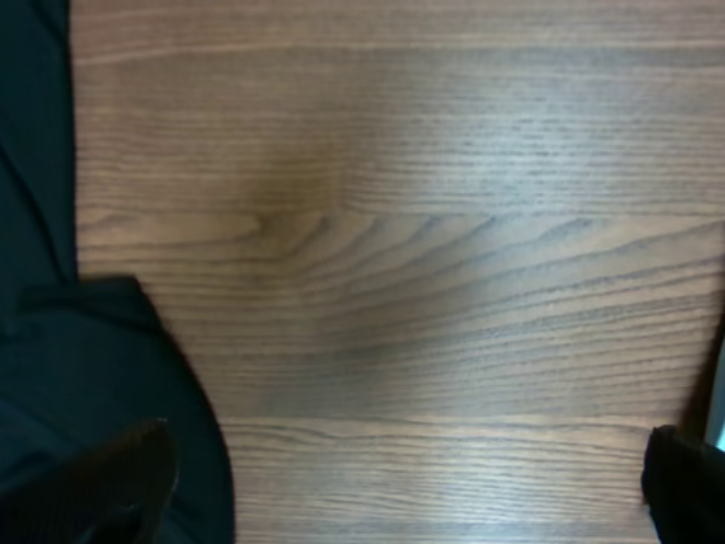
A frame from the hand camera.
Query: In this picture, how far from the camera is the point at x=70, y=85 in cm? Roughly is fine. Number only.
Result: 28
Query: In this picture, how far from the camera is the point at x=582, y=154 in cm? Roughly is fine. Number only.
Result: 26
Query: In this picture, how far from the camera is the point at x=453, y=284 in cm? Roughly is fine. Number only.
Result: 28
